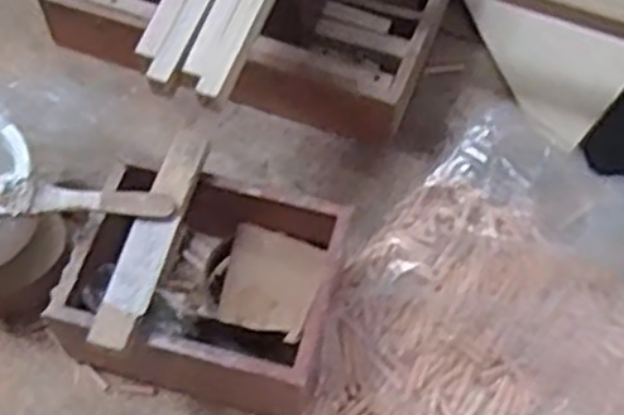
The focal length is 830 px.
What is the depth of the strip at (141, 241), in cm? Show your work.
Edge pixels: (198, 133), (104, 349)
True span ≈ 16.2 cm
Span in the image = √((198 - 104)² + (349 - 133)²) = 236 px
Distance = focal length · true span / span in the image = 830 · 16.2 / 236 = 57.0 cm
